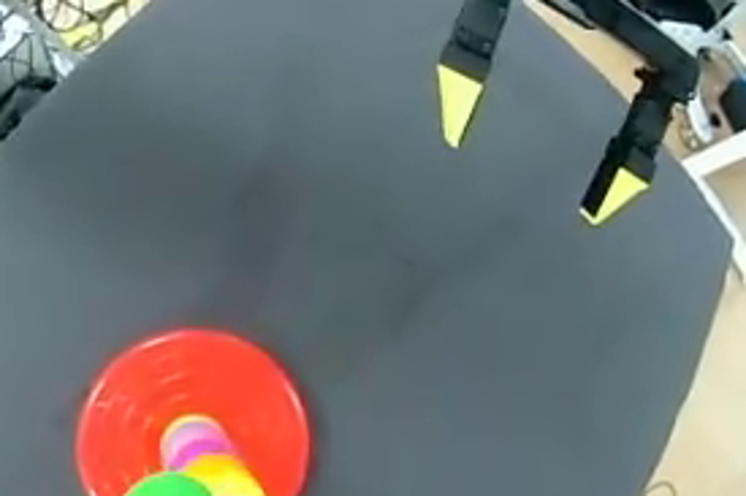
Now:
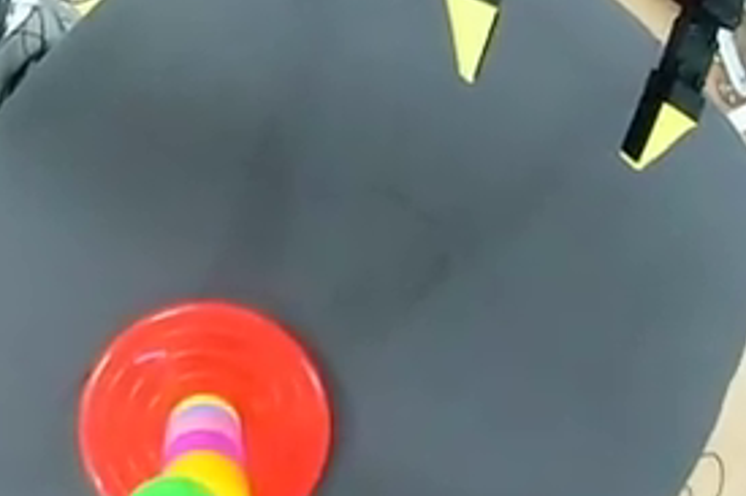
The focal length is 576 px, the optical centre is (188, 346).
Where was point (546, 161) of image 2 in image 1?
[512, 208]
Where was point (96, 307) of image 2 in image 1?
[93, 332]
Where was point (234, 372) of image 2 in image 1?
[221, 395]
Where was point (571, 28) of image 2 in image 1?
[541, 84]
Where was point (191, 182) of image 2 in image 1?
[186, 219]
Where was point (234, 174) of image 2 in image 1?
[226, 213]
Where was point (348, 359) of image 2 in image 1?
[325, 386]
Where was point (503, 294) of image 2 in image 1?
[468, 330]
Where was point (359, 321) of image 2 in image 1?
[336, 352]
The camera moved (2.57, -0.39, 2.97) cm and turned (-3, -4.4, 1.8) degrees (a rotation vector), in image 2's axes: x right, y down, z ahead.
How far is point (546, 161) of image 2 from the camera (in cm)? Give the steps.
In image 1: (512, 208)
Lens distortion: too large to triangulate
Depth by eye ≈ 37.8 cm
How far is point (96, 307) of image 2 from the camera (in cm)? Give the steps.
In image 1: (93, 332)
Lens distortion: small
Corrected for the turn = (93, 332) rotated by (3, 4.4, -1.8) degrees = (137, 304)
Disparity in x = 137 - 96 = 41 px
Pixels from centre = 137 - 188 = -51 px
Depth = (focal length * move right - pixels from centre * move ahead) / disparity = (576 * 2.57 - (-51) * 2.97) / 41 = (1480.32 - (-151.47)) / 41 = 1631.79 / 41 = 39.8 cm
